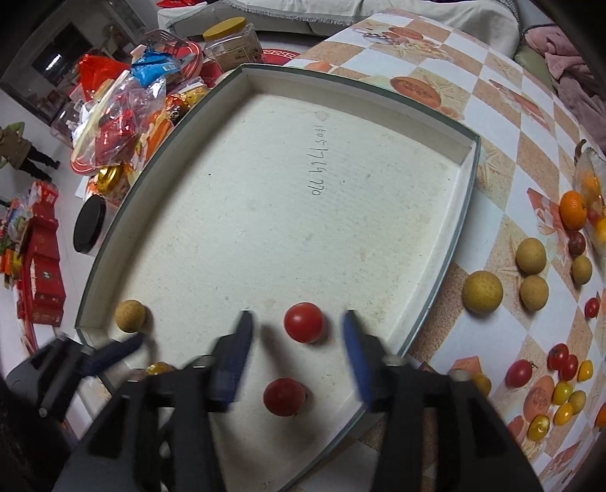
Of the surface at 97,239 and the surface at 269,377, which sits deeper in the scene?
=> the surface at 97,239
need distance the surface at 376,189 to the surface at 275,246
(Unit: millimetres)
=> roughly 74 mm
In this picture, how far from the camera is the surface at 237,114 (millimetres)?
=> roughly 179 mm
Depth to the surface at 164,329, please. (Unit: millimetres)
=> roughly 145 mm
How far does the surface at 376,189 lie from the point of view of this shot (millimetres)?
=> roughly 139 mm
Check whether the distance from the camera to the surface at 275,246 is below 80 mm.
=> no
The surface at 208,386 and the surface at 97,239: distance (millimetres)?
=> roughly 323 mm
Length of the straight line joining the surface at 164,329 and the surface at 269,377 (millimetres)?
=> roughly 85 mm
